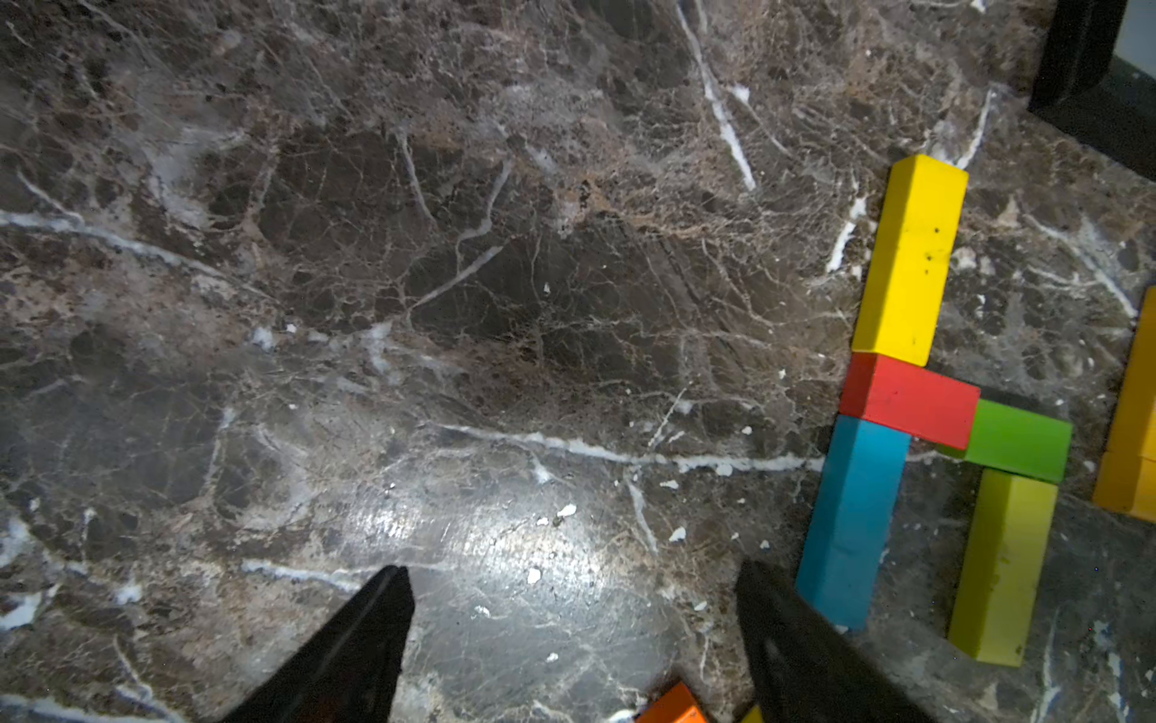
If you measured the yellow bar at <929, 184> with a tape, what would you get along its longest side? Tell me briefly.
Looks like 8.9 cm.
